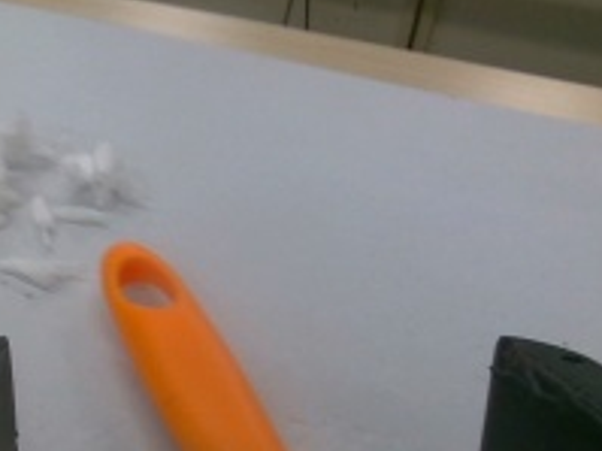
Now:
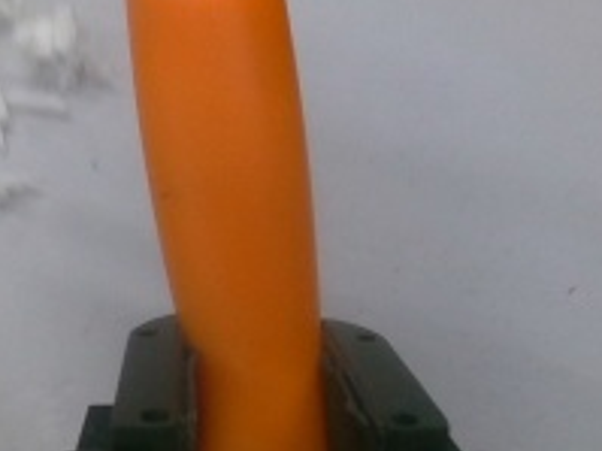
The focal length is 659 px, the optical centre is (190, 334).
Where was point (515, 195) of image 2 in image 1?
[501, 277]
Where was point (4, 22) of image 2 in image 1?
[48, 163]
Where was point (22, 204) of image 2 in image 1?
[68, 286]
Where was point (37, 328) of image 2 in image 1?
[86, 381]
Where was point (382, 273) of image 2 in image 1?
[399, 335]
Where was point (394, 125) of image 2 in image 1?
[388, 230]
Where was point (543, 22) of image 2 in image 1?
[494, 163]
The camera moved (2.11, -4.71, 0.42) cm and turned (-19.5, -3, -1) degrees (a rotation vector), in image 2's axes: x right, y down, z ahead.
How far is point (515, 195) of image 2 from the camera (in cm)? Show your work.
In image 1: (501, 277)
Lens distortion: small
Without the rotation = (501, 277) rotated by (19.5, 3, 1) degrees = (580, 36)
Shift in y = 36 - 195 = -159 px
Pixels from centre = 36 - 334 = -298 px
Depth = (focal length * move down - pixels from centre * move ahead) / shift = (659 * (-4.71) - (-298) * 0.42) / (-159) = (-3103.89 - (-125.16)) / (-159) = -2978.73 / (-159) = 18.7 cm
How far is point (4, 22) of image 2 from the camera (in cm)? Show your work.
In image 1: (48, 163)
Lens distortion: small
Without the rotation = (48, 163) rotated by (19.5, 3, 1) degrees = (69, -110)
Shift in y = -110 - 22 = -132 px
Pixels from centre = -110 - 334 = -444 px
Depth = (focal length * move down - pixels from centre * move ahead) / shift = (659 * (-4.71) - (-444) * 0.42) / (-132) = (-3103.89 - (-186.48)) / (-132) = -2917.41 / (-132) = 22.1 cm
